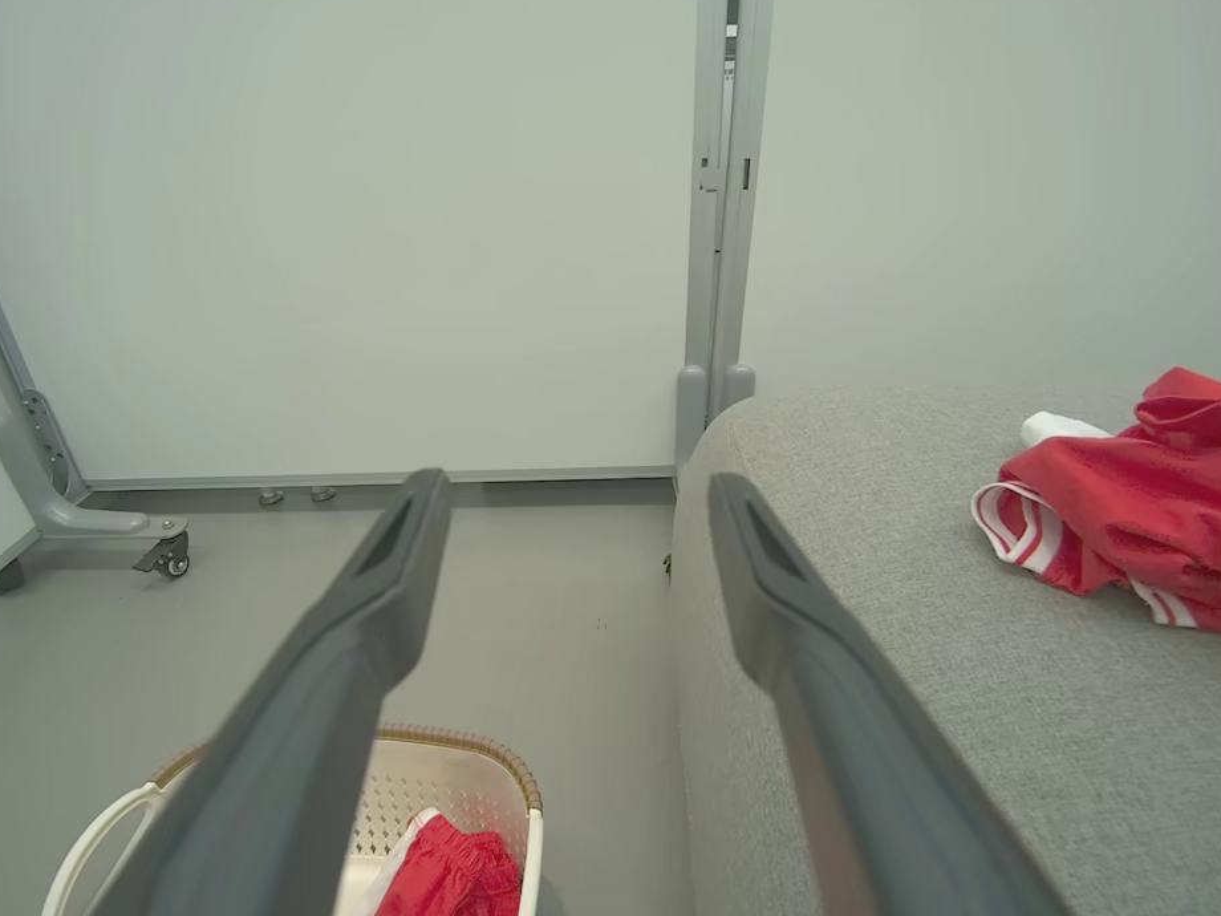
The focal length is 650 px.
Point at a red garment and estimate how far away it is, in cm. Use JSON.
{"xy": [1219, 509], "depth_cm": 25.6}
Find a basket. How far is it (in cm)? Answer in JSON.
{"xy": [451, 771], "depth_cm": 50.0}
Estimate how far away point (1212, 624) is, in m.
0.27
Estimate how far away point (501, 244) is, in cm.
83.5
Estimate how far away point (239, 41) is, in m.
0.74
